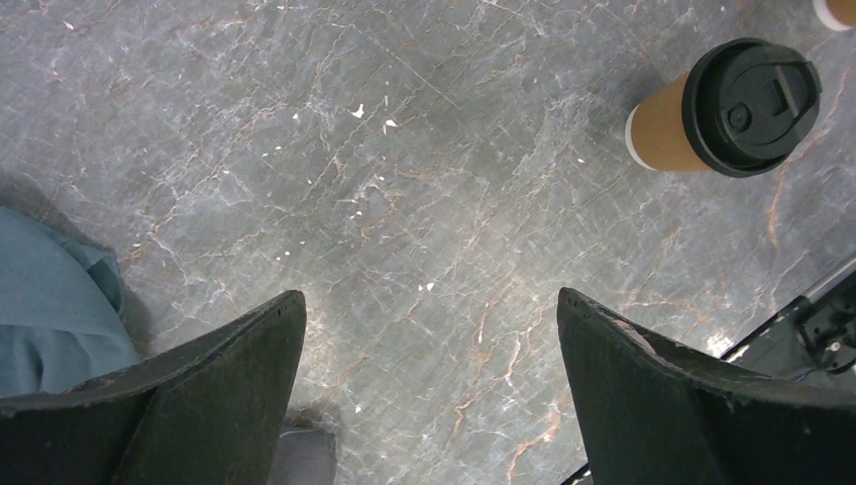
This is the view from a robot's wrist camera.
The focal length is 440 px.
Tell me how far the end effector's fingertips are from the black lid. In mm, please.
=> roughly 263 millimetres
